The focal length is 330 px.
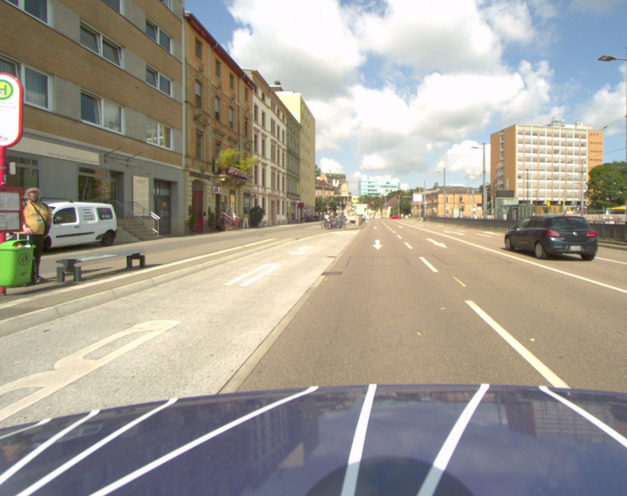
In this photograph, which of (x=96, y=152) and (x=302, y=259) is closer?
(x=302, y=259)

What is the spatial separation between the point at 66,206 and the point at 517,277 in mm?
15301

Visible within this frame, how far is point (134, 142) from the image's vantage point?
1970cm

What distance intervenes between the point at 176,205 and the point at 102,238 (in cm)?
941

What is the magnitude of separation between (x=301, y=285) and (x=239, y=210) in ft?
87.5

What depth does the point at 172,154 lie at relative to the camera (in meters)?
23.0

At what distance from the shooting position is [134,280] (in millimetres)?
8271

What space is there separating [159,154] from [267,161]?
20.6m

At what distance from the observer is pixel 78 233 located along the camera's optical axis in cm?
1382

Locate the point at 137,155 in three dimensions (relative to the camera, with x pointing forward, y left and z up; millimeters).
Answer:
(20060, 9402, 5190)

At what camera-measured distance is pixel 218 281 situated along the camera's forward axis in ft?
28.1

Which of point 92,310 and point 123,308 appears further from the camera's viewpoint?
point 123,308

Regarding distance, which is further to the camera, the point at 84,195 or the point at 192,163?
the point at 192,163

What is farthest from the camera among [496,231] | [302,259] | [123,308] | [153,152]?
[496,231]

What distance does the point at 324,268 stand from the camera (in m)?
10.5

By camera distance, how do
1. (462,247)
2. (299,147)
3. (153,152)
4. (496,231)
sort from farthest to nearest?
(299,147) > (496,231) > (153,152) > (462,247)

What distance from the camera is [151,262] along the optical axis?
37.2ft

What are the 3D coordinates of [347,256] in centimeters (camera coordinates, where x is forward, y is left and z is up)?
(1329, -147, -31)

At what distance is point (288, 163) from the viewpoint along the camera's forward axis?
52.0m

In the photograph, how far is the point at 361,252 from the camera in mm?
14340

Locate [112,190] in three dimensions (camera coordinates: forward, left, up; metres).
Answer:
(19.32, 10.12, 3.09)

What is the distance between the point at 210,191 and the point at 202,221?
2.40 metres

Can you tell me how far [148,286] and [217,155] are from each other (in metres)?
24.4
